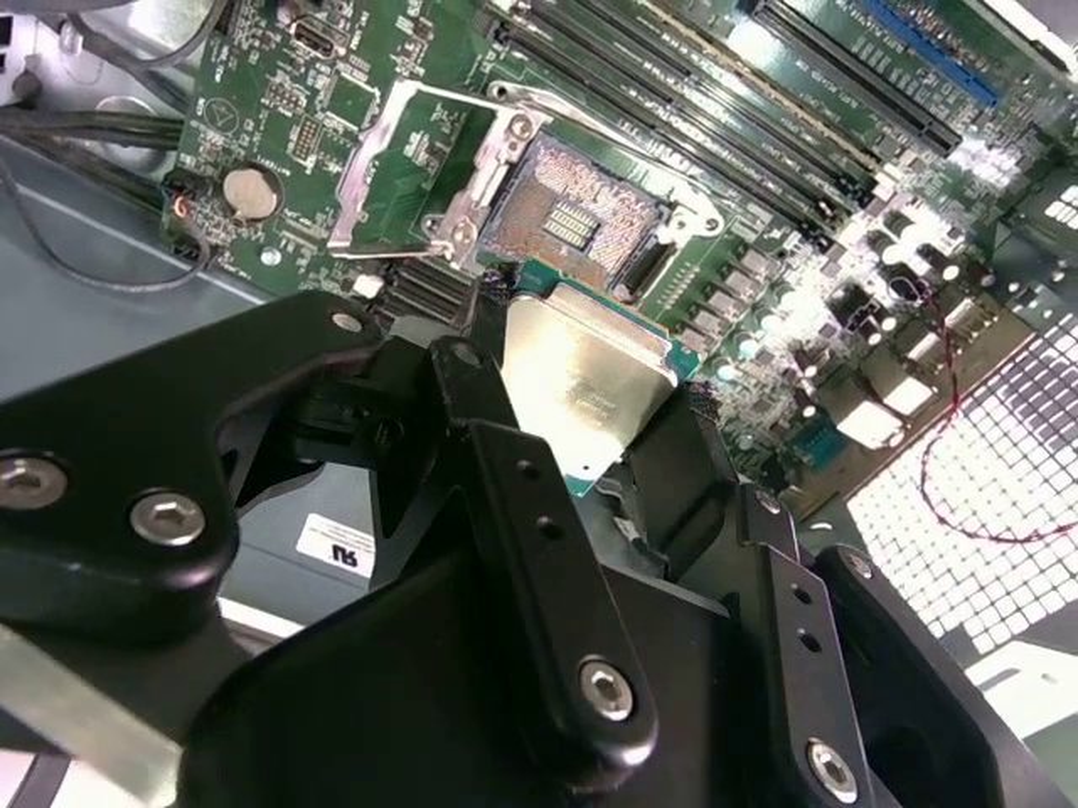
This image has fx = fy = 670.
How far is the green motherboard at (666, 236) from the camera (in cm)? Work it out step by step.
Physical size ≈ 31.6 cm
Edges: (209, 236), (997, 236)
Apparent size = 997 − 209 = 788 px
Distance = focal length × physical size ÷ apparent size = 670 × 31.6 ÷ 788 = 26.9 cm
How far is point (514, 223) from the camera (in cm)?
25.9
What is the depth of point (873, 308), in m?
0.269
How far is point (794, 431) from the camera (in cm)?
31.9
